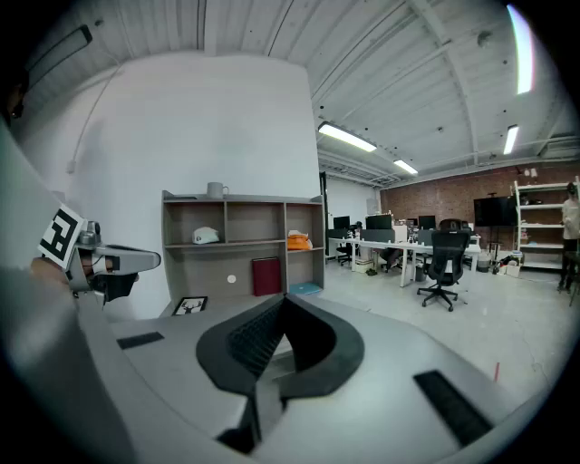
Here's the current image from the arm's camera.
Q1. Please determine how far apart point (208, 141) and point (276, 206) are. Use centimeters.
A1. 58.7 centimeters

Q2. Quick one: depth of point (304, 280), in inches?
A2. 36.4 inches

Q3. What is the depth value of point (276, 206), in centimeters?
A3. 83.1 centimeters

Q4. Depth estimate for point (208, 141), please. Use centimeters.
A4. 68.1 centimeters

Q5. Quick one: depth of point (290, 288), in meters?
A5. 0.829 meters

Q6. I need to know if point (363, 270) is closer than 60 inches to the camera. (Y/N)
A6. N

